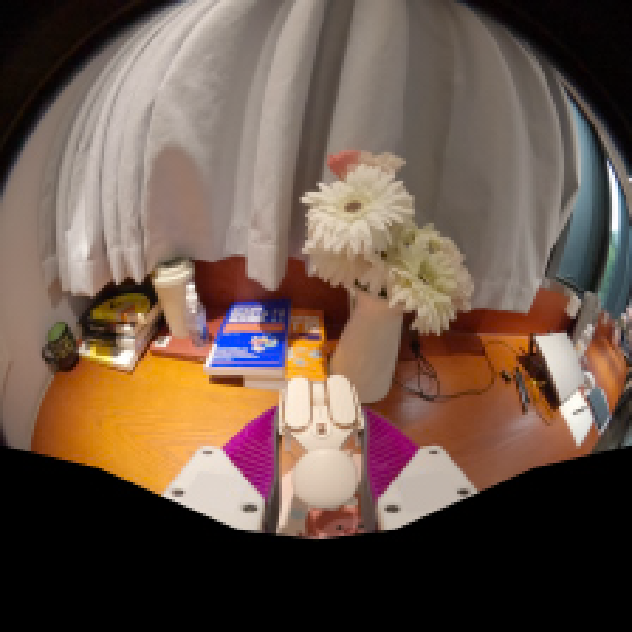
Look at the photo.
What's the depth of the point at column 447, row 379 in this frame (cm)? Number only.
49.0
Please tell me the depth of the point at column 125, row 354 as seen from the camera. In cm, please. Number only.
40.2
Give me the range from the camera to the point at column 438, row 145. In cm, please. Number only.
36.5
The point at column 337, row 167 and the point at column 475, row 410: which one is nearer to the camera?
point at column 337, row 167
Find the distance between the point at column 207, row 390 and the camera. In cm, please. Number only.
41.0
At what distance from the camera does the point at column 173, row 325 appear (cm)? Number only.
45.9
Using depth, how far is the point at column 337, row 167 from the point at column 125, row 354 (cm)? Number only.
52.6
